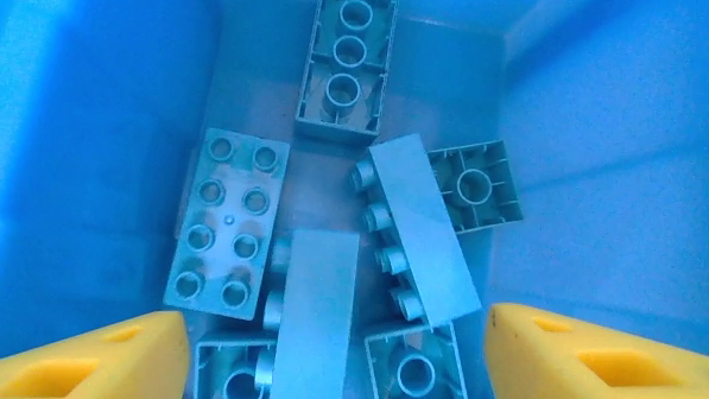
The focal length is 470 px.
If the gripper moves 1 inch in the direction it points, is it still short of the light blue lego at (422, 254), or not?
Yes.
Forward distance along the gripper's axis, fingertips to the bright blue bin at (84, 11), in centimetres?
Approximately 2.1 centimetres.
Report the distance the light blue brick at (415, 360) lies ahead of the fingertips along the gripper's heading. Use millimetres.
Approximately 44 millimetres.
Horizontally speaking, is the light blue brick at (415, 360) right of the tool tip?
Yes.
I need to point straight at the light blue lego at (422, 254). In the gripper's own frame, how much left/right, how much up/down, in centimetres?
3.0 centimetres to the right, then 2.5 centimetres down.
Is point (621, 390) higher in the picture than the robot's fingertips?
No.
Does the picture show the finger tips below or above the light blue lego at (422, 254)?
Below.
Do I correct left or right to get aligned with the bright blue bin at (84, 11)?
Left.
